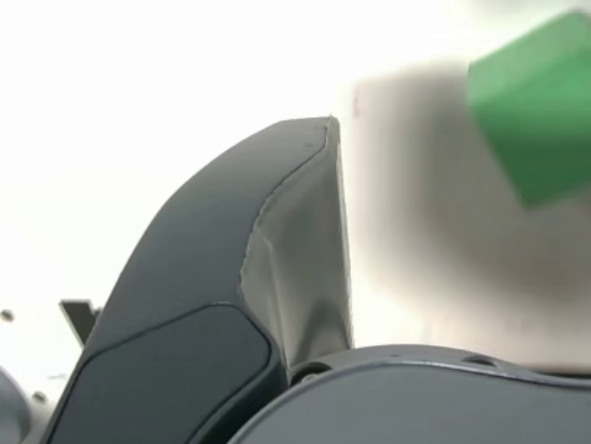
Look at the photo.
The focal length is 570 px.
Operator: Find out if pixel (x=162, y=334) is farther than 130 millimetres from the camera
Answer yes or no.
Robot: No
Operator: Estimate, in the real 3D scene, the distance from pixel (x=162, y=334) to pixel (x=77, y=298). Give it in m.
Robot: Just about 0.256 metres.
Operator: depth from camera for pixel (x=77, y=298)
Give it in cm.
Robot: 31.1 centimetres, roughly.
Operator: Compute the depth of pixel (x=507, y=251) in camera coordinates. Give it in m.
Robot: Roughly 0.227 metres from the viewpoint.
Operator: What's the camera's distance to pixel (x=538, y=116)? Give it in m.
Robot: Close to 0.156 metres.
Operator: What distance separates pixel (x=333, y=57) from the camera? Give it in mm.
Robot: Pixel (x=333, y=57) sits about 202 millimetres away.
